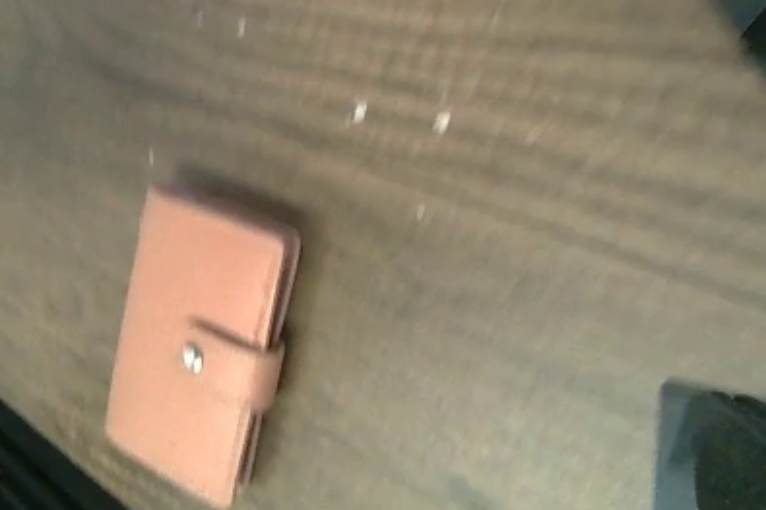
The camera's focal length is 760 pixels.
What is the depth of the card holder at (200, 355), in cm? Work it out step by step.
True size ≈ 11.0 cm
Edge pixels: (175, 483), (227, 205)
Size in the image = √((227 − 175)² + (483 − 205)²) = 283 px
Distance = focal length × true size ÷ size in the image = 760 × 11.0 ÷ 283 = 29.5 cm
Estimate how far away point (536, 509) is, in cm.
22.4
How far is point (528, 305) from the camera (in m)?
0.228
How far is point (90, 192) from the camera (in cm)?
35.8
